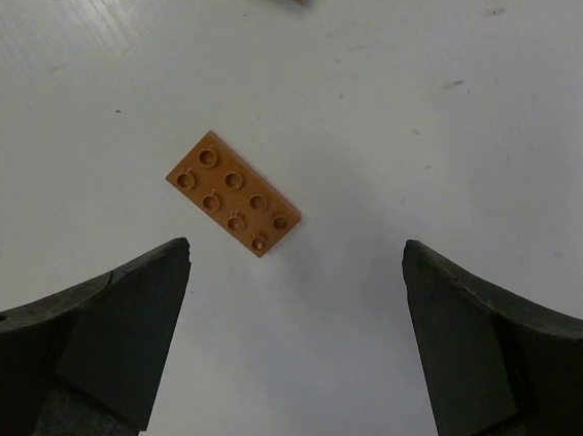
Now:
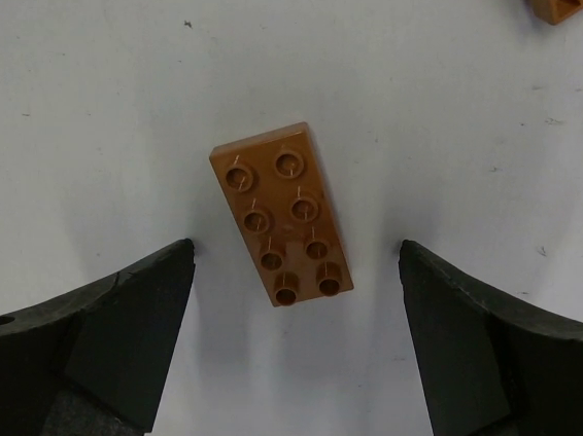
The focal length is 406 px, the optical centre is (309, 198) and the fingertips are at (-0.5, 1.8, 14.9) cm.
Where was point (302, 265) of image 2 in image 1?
[258, 219]
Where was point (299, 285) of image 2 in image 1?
[266, 235]
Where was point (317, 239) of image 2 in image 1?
[254, 195]
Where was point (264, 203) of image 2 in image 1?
[208, 189]
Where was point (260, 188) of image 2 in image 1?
[200, 180]
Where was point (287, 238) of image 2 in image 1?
[238, 205]
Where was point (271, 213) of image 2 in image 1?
[216, 193]
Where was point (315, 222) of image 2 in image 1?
[245, 186]
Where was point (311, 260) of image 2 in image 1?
[263, 214]
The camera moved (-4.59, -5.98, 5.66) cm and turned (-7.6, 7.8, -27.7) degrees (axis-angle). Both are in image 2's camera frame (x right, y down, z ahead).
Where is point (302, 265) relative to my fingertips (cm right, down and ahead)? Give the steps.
Same point in image 1: (258, 219)
Lens distortion: small
Without the rotation = (258, 219) rotated by (7.6, -7.8, 27.7) degrees = (211, 126)
Disparity in y = 126 − 265 = -139 px
Pixels from centre = 126 − 198 = -72 px
Depth = (focal length × move down − pixels from centre × move ahead) / disparity = (406 × (-5.98) − (-72) × 5.66) / (-139) = (-2427.88 − (-407.52)) / (-139) = -2020.36 / (-139) = 14.5 cm
Right of the camera = (x − centre x) × depth / focal length = (302 − 309) × 14.5 / 406 = -0.2 cm
Down from the camera = (y − centre y) × depth / focal length = (265 − 198) × 14.5 / 406 = 2.4 cm
From the fingertips = (right, down, depth) − fingertips = (-0.2, 2.4, 14.5) − (-0.5, 1.8, 14.9) = (0.3, 0.6, -0.4) cm
Is that point where the fingertips would close? yes
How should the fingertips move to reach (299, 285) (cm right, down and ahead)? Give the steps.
Same point in image 1: (266, 235)
Lens distortion: small
Without the rotation = (266, 235) rotated by (7.6, -7.8, 27.7) degrees = (211, 145)
Disparity in y = 145 − 285 = -140 px
Pixels from centre = 145 − 198 = -53 px
Depth = (focal length × move down − pixels from centre × move ahead) / disparity = (406 × (-5.98) − (-53) × 5.66) / (-140) = (-2427.88 − (-299.98)) / (-140) = -2127.9 / (-140) = 15.2 cm
Right of the camera = (x − centre x) × depth / focal length = (299 − 309) × 15.2 / 406 = -0.4 cm
Down from the camera = (y − centre y) × depth / focal length = (285 − 198) × 15.2 / 406 = 3.3 cm
From the fingertips = (right, down, depth) − fingertips = (-0.4, 3.3, 15.2) − (-0.5, 1.8, 14.9) = (0.1, 1.5, 0.3) cm
Is that point where the fingertips would close? maybe
